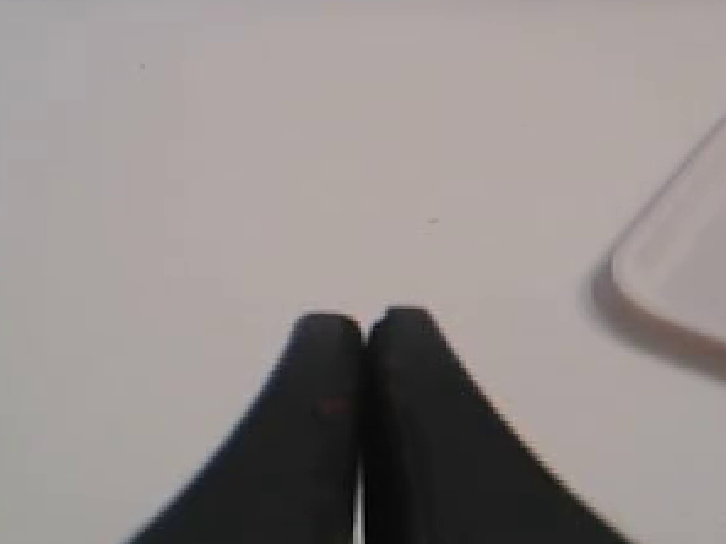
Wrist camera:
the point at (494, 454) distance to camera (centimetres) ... 9.3
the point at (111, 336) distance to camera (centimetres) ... 43.0
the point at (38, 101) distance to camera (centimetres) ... 57.1
